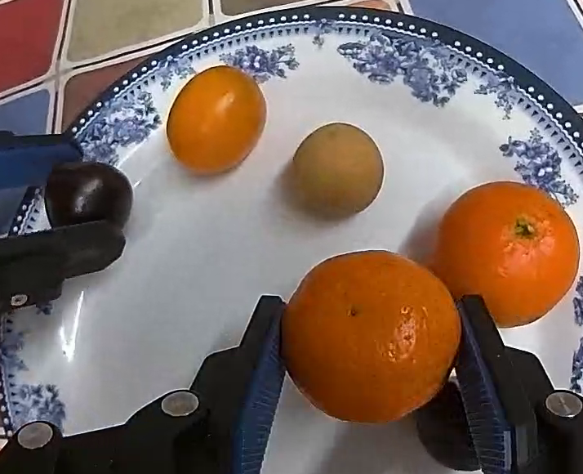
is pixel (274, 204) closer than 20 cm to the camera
Yes.
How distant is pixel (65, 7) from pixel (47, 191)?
I get 12.7 cm.
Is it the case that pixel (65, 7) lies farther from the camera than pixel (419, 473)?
Yes.
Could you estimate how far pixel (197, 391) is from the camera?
It's about 8.9 cm away.
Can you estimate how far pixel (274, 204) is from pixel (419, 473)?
The distance is about 9.5 cm.
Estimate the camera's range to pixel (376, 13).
16.6 cm, roughly.
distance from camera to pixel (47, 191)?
Approximately 14.9 cm.
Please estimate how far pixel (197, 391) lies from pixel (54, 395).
About 9.1 cm apart.
